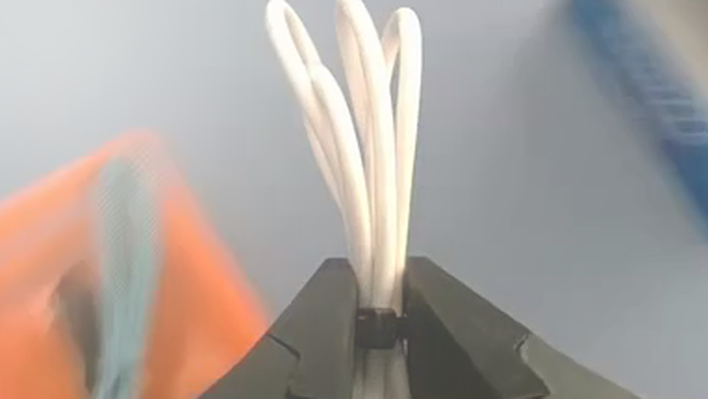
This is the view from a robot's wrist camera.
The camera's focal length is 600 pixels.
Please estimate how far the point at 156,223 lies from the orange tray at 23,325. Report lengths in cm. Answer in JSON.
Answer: {"answer_cm": 8.5}
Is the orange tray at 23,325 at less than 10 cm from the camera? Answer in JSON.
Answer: {"answer": false}
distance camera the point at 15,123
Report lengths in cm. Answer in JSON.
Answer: {"answer_cm": 31.1}
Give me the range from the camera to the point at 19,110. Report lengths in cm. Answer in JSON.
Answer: {"answer_cm": 31.4}
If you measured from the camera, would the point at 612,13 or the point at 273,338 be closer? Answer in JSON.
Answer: {"answer": "point at 273,338"}
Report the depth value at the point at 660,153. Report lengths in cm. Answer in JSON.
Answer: {"answer_cm": 30.5}
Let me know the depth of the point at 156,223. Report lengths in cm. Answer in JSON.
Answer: {"answer_cm": 23.4}
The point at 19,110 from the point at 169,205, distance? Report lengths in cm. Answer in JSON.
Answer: {"answer_cm": 13.6}
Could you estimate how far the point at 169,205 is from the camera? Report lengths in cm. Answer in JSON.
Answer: {"answer_cm": 24.2}
